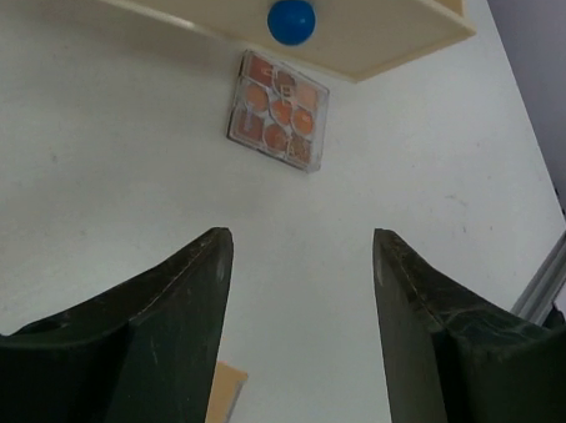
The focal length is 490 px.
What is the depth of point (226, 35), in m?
0.215
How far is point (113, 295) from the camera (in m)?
0.093
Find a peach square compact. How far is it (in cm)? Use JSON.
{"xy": [279, 115], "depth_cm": 32.6}
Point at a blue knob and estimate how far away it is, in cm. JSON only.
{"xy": [292, 18], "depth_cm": 19.2}
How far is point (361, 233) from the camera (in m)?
0.374
